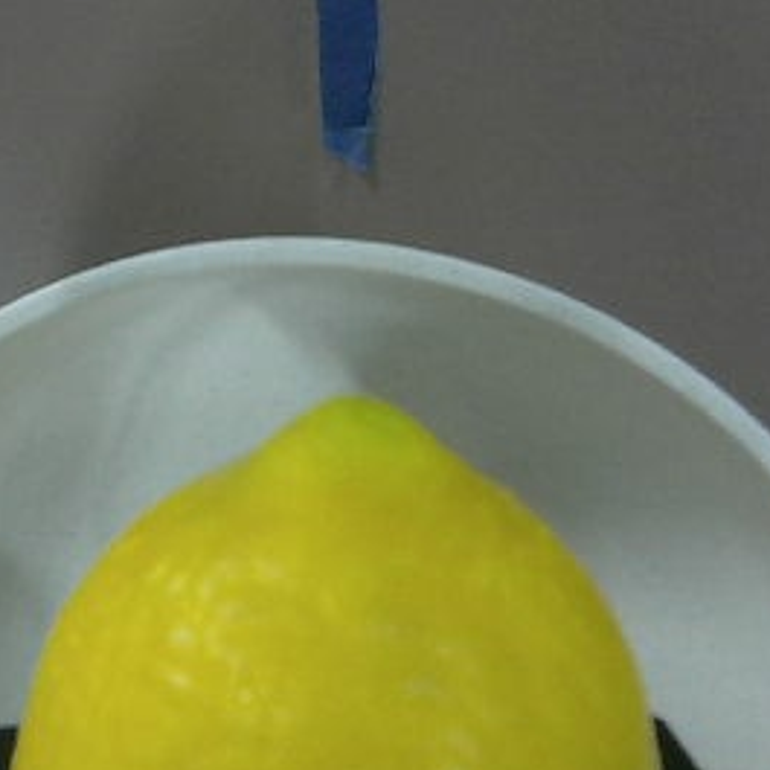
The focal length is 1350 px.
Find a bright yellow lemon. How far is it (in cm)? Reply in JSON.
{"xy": [335, 736], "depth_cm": 12.2}
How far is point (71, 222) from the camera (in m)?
0.234
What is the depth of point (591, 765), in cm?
12.6
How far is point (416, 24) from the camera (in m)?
0.220
